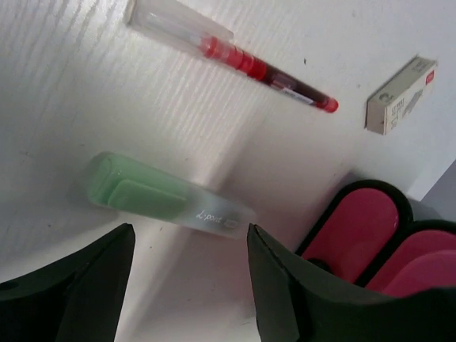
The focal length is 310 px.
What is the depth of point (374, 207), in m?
0.260
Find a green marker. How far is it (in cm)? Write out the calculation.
Position in the image: (163, 202)
Endpoints: (161, 220), (174, 177)
Span in pixels = sqrt((174 - 161)^2 + (220 - 177)^2) = 45 px
Physical span: about 2.2 cm
Distance = focal length * physical span / span in pixels = 310 * 2.2 / 45 = 15.2 cm
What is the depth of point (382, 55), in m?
0.207
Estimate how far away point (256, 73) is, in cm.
14.4
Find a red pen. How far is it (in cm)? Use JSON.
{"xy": [258, 67], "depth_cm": 14.3}
